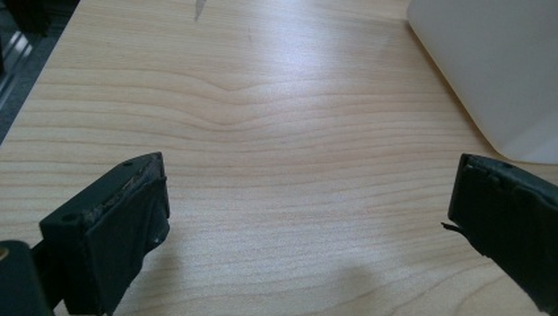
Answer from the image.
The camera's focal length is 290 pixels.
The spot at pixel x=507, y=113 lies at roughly 204 millimeters from the camera.
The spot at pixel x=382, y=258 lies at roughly 151 millimeters from the camera.
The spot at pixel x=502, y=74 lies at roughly 206 millimeters from the camera.
